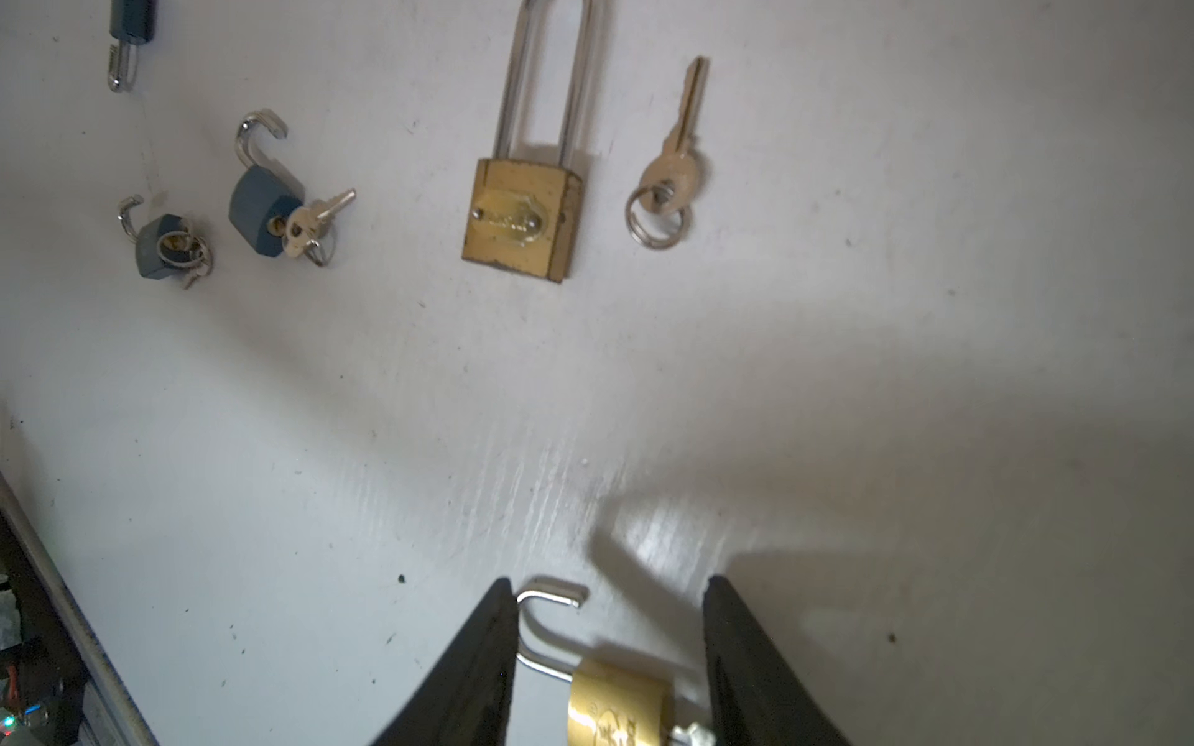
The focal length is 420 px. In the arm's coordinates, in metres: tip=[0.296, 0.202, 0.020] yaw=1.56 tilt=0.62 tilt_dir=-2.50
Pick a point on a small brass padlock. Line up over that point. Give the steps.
Small brass padlock: at (617, 704)
Going straight down, the gripper lands at: (629, 573)
Error right in the picture ~ -0.001 m
Error up in the picture ~ -0.027 m
Picture right, in the arm's axes = (cos(yaw), sin(yaw)) = (cos(1.56), sin(1.56)) = (0.011, 1.000)
Picture up, in the arm's axes = (-sin(yaw), cos(yaw)) = (-1.000, 0.011)
Move = error right * picture right + error up * picture up = -0.001 * (0.011, 1.000) + (-0.027) * (-1.000, 0.011) = (0.027, -0.001) m
New position = tip + move = (0.296, 0.202) + (0.027, -0.001) = (0.323, 0.201) m
Distance to move = sqrt(0.027**2 + (-0.001)**2) = 0.027 m
Lined up before the move (within 0.02 m)? 0.027 >= 0.02, so no
